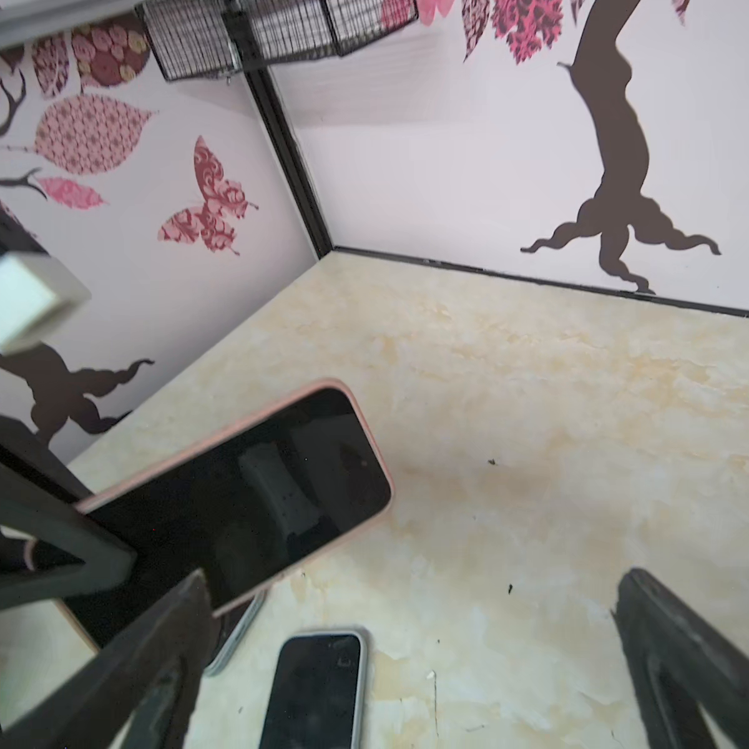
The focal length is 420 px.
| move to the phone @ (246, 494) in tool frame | 0.079 m to the left, 0.050 m down, 0.084 m forward |
